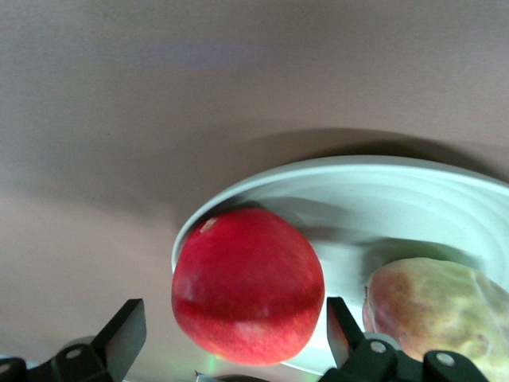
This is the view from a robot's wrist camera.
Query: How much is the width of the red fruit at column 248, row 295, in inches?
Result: 2.9
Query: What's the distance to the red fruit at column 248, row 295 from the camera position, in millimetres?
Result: 131
